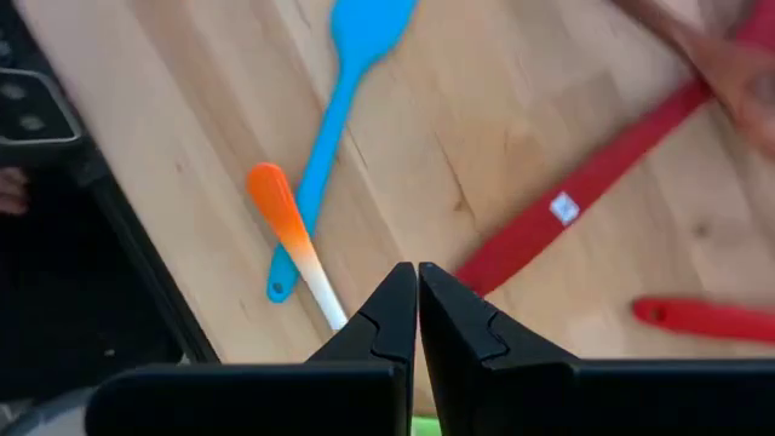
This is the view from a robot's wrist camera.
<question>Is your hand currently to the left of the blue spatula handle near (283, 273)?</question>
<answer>no</answer>
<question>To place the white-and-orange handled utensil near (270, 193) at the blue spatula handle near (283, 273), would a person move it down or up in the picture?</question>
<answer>down</answer>
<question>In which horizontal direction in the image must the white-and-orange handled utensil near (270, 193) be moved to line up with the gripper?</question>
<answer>right</answer>
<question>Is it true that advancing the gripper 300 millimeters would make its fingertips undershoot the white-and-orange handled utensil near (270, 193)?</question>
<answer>no</answer>
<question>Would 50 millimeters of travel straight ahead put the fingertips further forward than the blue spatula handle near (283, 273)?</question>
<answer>no</answer>
